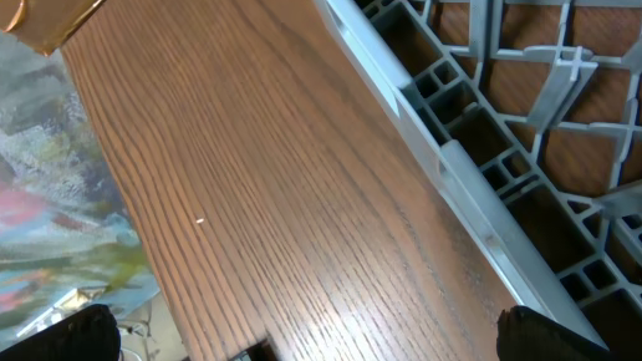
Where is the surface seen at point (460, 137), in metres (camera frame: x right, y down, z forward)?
(0.082, -0.025, 0.243)

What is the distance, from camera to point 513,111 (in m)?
0.238

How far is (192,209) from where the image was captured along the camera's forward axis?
1.029 ft

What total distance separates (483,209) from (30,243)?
0.806m

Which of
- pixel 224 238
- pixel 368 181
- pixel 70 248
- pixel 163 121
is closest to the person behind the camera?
pixel 368 181

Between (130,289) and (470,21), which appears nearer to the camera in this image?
(470,21)

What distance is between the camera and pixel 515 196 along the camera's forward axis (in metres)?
0.220

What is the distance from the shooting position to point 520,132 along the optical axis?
23.1 centimetres

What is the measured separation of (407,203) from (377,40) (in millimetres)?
116

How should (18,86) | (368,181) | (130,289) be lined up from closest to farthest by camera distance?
(368,181), (18,86), (130,289)

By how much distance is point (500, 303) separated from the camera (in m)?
0.231

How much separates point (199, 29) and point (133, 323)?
128.2 cm

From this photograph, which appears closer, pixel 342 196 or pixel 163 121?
pixel 342 196

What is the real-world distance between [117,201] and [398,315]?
0.648 metres

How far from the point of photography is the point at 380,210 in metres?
0.263

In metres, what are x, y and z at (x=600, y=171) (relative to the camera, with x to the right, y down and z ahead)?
(0.149, -0.005, 0.220)

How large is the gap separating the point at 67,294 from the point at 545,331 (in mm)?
1123

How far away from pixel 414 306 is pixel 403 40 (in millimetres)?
169

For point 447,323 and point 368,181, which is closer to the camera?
point 447,323

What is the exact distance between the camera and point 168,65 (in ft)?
1.135

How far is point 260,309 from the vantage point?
28.1cm

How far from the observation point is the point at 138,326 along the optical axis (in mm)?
1324

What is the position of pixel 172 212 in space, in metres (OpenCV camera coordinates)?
(-0.120, 0.026, 0.320)
